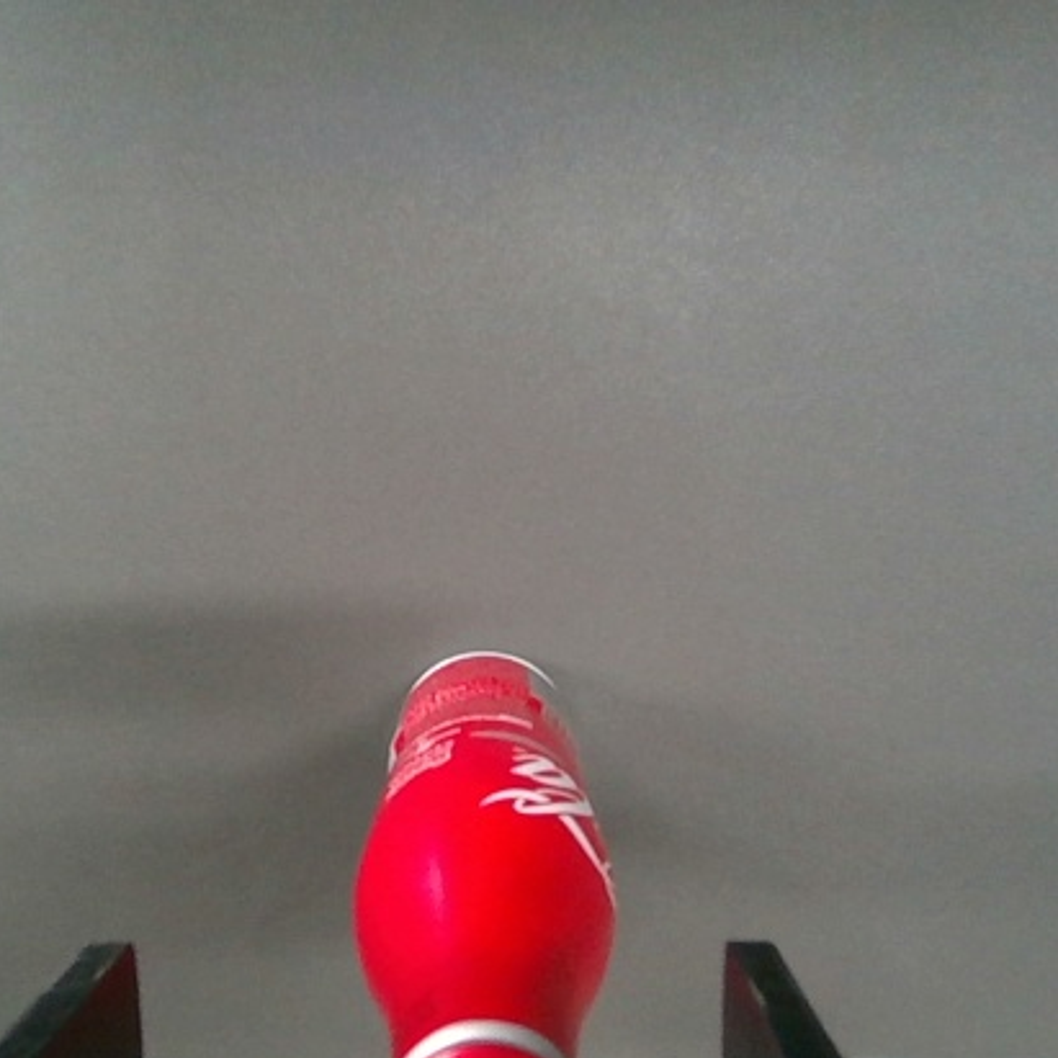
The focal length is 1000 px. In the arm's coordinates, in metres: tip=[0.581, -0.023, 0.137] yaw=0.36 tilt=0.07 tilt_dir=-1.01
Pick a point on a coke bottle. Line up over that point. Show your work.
Coke bottle: at (482, 930)
Where the gripper would land: (420, 960)
Error right in the picture ≈ 0.009 m
Error up in the picture ≈ 0.008 m
Picture right, in the arm's axes = (cos(yaw), sin(yaw)) = (cos(0.36), sin(0.36)) = (0.936, 0.352)
Picture up, in the arm's axes = (-sin(yaw), cos(yaw)) = (-0.352, 0.936)
Move = error right * picture right + error up * picture up = 0.009 * (0.936, 0.352) + 0.008 * (-0.352, 0.936) = (0.006, 0.011) m
Goal = tip + move = (0.581, -0.023) + (0.006, 0.011) = (0.587, -0.012) m
Length of the move = sqrt(0.006^2 + 0.011^2) = 0.013 m
Lined up before moving (within 0.02 m)? 0.013 < 0.02, so yes
